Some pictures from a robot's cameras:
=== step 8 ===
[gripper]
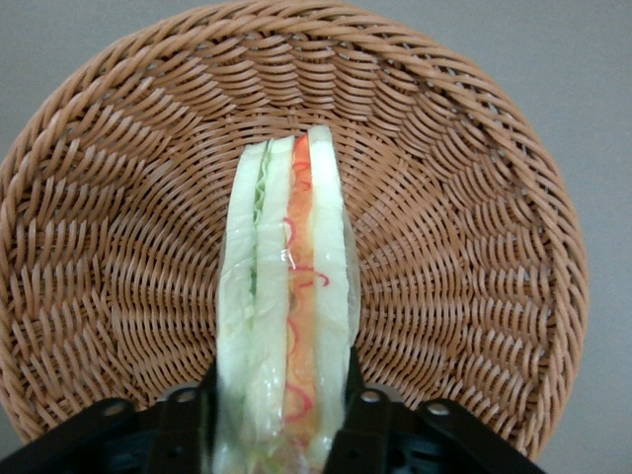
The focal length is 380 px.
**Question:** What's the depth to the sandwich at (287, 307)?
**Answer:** 13.8 cm.

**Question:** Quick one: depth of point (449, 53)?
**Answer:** 16.3 cm.

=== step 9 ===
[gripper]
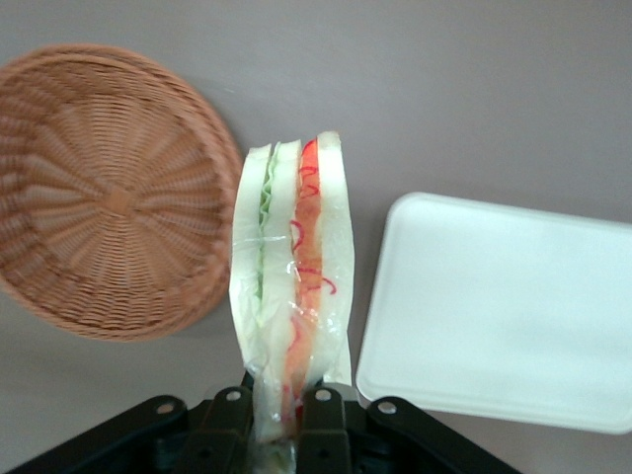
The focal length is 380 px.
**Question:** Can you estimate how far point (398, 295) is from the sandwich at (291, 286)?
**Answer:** 33.6 cm.

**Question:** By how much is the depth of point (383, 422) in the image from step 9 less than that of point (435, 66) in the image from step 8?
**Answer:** 6.3 cm.

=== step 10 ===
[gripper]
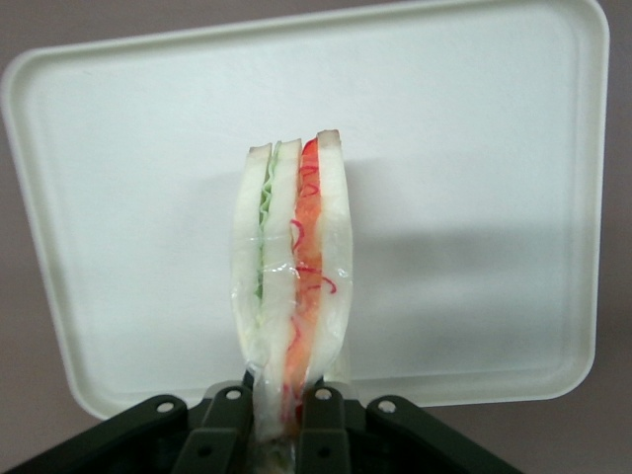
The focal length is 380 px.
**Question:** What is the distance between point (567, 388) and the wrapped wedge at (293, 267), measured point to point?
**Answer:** 25.3 cm.

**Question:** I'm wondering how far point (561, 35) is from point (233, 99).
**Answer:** 20.9 cm.

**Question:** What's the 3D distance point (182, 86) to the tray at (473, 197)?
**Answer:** 20.7 cm.

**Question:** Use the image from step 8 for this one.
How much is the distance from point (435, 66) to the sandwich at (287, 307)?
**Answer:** 12.1 cm.

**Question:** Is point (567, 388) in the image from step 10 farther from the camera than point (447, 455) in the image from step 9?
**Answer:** Yep.

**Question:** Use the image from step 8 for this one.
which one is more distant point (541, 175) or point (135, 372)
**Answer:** Point (135, 372).

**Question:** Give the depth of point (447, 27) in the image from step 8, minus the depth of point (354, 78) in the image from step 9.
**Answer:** -18.3 cm.

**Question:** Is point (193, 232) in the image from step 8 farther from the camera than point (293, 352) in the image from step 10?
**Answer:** Yep.

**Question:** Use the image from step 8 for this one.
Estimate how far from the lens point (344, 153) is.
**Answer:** 21.0 cm.

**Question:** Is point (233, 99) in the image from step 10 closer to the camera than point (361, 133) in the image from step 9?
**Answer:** Yep.

